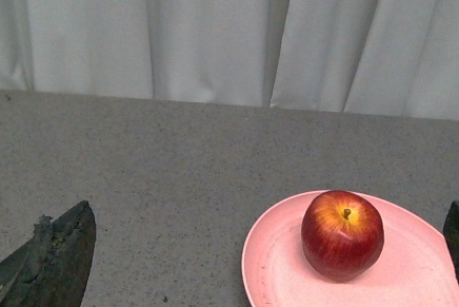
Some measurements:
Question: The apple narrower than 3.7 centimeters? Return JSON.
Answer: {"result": false}

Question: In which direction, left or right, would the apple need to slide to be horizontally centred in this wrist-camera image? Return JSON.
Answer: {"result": "left"}

